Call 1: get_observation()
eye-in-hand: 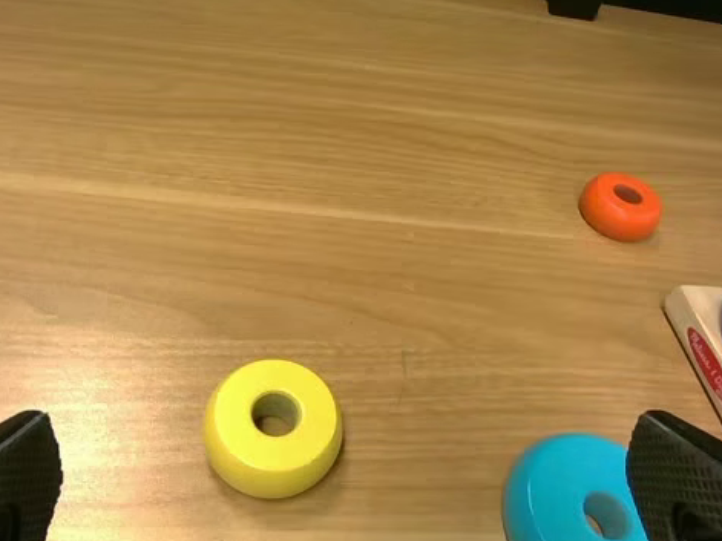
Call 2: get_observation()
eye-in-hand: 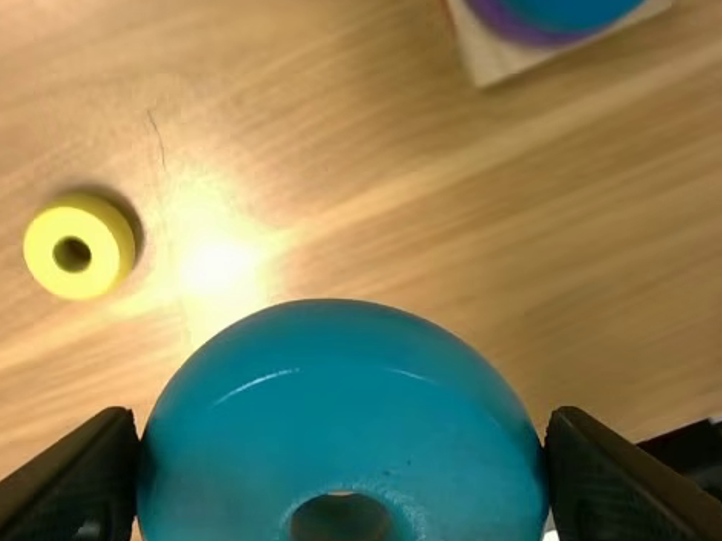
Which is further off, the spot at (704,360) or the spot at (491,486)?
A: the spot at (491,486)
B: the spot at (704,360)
B

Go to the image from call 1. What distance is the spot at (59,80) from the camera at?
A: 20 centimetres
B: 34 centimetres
B

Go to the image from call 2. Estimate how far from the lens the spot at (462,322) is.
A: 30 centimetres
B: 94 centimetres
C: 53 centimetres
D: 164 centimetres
A

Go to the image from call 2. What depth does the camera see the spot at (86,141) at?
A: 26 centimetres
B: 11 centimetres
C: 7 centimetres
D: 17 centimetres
A

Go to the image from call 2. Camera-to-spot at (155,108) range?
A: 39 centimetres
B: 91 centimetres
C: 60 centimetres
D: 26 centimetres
D

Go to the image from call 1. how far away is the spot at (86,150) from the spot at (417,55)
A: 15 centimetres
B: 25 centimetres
B

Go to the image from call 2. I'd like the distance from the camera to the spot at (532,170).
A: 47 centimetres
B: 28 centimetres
B

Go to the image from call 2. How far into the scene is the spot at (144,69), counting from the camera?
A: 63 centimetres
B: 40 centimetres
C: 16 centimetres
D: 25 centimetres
D

